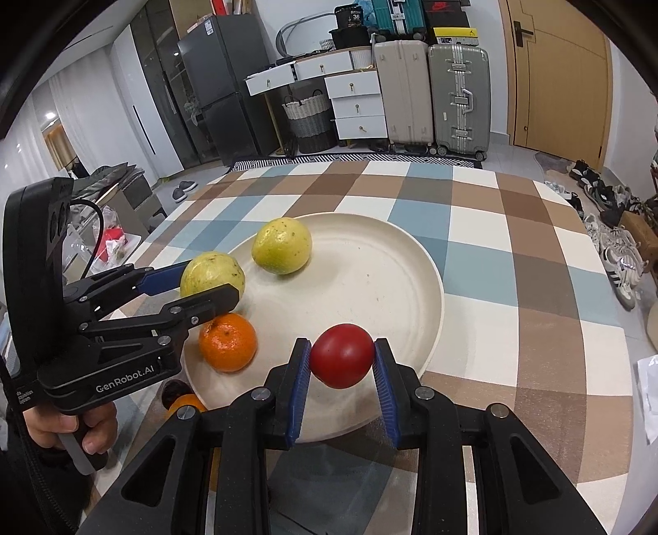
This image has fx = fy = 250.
From the lens, the small red fruit at (342, 356) is about 0.108 metres away.
The range from the camera to the spot at pixel (482, 469) is 0.053 metres.
The small red fruit at (342, 356) and the spot at pixel (388, 113) are 1.588 metres apart.
The camera is separated from the spot at pixel (235, 207) by 0.350 metres.
In the real scene, the spot at pixel (172, 359) and the spot at pixel (357, 368) are separated by 0.089 metres, point to point.
From the look of it, the spot at pixel (357, 368) is 0.109 metres from the camera.
For the spot at pixel (190, 425) versus the spot at pixel (388, 113), the deeper object is the spot at pixel (388, 113).
Out of the spot at pixel (172, 359) and the spot at pixel (504, 403), closest to the camera is the spot at pixel (172, 359).
